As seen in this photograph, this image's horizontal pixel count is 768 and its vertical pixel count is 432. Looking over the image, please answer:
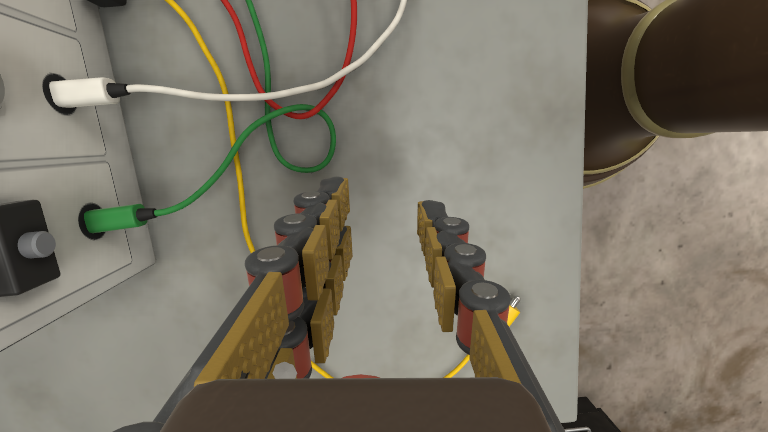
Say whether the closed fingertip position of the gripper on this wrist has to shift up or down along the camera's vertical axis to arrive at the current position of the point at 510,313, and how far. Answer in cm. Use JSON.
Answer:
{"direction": "down", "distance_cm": 6.8}

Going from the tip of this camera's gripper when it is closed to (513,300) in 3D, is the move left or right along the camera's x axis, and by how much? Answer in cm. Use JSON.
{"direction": "right", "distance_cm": 10.4}

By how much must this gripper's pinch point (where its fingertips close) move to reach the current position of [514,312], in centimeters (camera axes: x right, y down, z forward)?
(10.3, 6.7, 11.7)

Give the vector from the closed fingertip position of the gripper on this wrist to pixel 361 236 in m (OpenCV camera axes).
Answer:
(-0.017, 0.007, 0.114)

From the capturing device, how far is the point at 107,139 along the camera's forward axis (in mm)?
239

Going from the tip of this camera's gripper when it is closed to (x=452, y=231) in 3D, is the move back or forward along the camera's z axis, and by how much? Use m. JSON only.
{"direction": "back", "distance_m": 0.019}

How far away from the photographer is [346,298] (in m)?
0.292

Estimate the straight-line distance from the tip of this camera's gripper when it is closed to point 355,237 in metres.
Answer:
0.116

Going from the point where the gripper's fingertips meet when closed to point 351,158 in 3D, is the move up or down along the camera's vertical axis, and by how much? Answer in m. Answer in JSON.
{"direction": "up", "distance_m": 0.052}

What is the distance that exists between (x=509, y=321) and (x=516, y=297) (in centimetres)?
2.0

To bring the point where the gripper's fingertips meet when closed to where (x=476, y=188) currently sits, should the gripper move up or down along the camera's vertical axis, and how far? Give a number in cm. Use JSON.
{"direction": "up", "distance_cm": 3.0}

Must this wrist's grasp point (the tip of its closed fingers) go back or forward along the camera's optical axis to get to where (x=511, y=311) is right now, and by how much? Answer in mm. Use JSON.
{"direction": "forward", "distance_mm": 116}

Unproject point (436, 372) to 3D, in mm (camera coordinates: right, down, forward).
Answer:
(45, 134, 309)

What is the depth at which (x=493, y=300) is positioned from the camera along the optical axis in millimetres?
103

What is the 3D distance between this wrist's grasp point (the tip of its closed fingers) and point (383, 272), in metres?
0.126

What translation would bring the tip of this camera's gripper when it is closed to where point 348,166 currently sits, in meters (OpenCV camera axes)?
(-0.026, -0.046, 0.102)

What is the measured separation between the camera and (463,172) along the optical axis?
27.5 centimetres

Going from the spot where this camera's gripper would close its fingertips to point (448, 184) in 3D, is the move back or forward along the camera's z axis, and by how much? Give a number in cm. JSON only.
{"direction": "forward", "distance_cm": 10.8}
